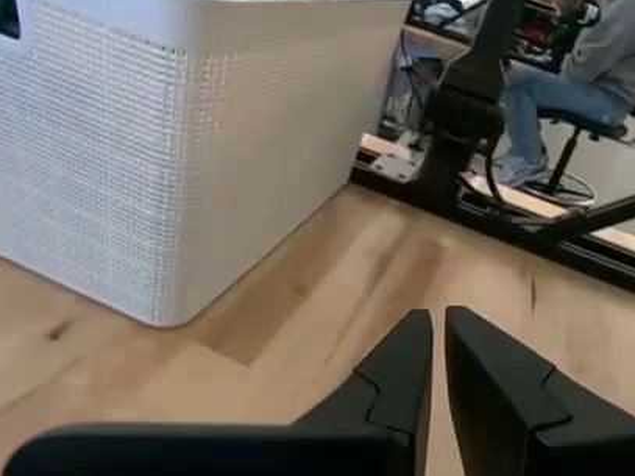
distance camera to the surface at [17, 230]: 378 millimetres
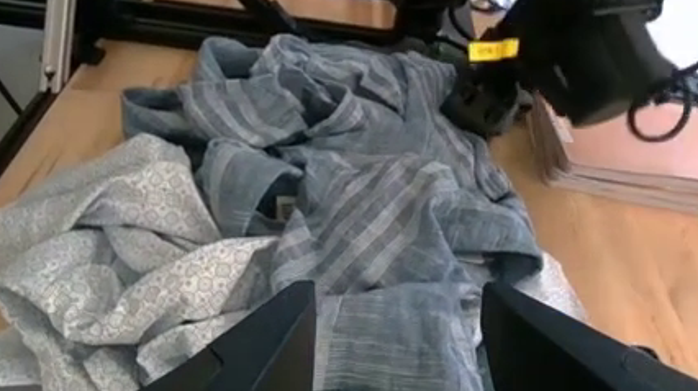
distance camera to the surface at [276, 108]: 353 millimetres
